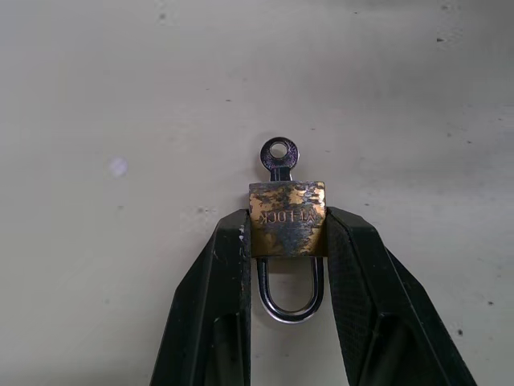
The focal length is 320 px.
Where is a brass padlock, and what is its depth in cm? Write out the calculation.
Position in the image: (287, 209)
Edge pixels: (284, 137), (292, 323)
Apparent size = √((292 − 284)² + (323 − 137)²) = 186 px
Actual size ≈ 6.0 cm
Depth = focal length × actual size / apparent size = 320 × 6.0 / 186 = 10.3 cm
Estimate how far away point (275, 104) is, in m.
0.118
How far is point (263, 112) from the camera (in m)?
0.117
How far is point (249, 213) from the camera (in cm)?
10.0
